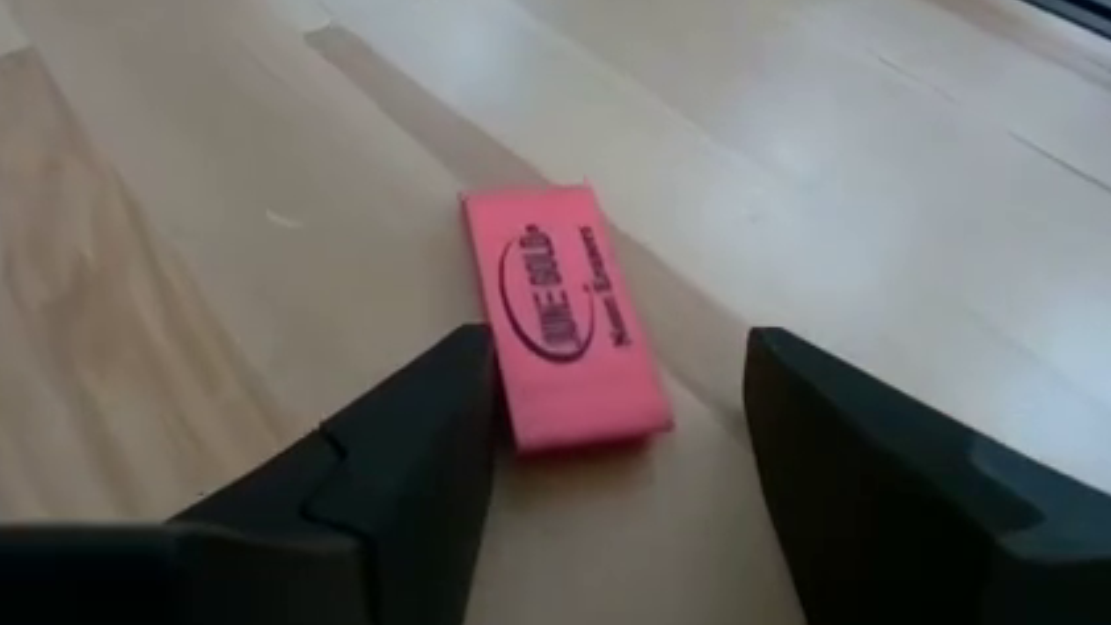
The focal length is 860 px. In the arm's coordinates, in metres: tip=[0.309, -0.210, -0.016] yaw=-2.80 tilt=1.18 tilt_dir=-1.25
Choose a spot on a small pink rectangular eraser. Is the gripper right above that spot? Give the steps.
Small pink rectangular eraser: at (563, 315)
Spot straight below the gripper: (625, 368)
Error right in the image ≈ -0.008 m
Error up in the image ≈ 0.008 m
Image right, in the arm's axes = (cos(yaw), sin(yaw)) = (cos(-2.80), sin(-2.80)) = (-0.942, -0.335)
Image up, in the arm's axes = (-sin(yaw), cos(yaw)) = (0.335, -0.942)
Move = error right × image right + error up × image up = -0.008 × (-0.942, -0.335) + 0.008 × (0.335, -0.942) = (0.010, -0.005) m
Goal = tip + move = (0.309, -0.210) + (0.010, -0.005) = (0.319, -0.215) m
Length of the move = √(0.010² + (-0.005)²) = 0.011 m
Lined up (within 0.02 m)? 0.011 < 0.02, so yes
